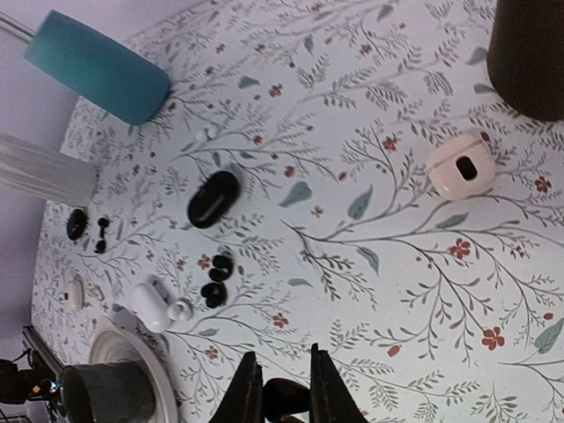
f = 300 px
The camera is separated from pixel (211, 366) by 10.8 inches.
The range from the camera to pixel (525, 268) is 6.8 inches.
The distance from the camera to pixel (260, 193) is 11.5 inches.
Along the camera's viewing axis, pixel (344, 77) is 11.0 inches out.
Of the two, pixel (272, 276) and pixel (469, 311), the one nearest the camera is pixel (469, 311).
